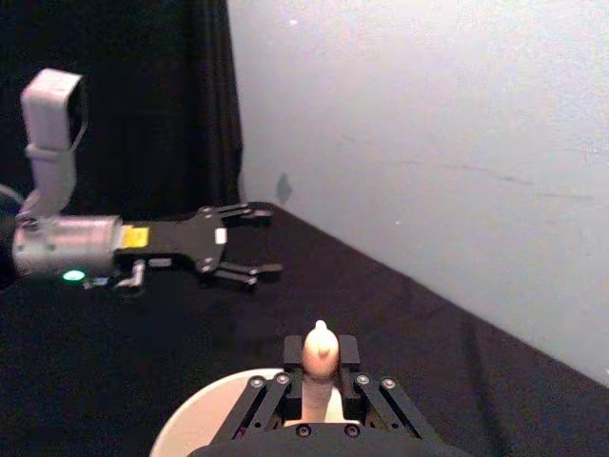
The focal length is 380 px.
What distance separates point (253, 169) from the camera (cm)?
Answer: approx. 93.3 cm
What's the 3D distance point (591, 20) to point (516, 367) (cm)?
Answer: approx. 32.7 cm
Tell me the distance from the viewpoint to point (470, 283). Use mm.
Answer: approx. 474 mm
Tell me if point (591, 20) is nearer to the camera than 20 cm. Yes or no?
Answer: no
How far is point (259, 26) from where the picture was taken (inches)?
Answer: approx. 30.2 in
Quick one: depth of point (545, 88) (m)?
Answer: approx. 0.356 m
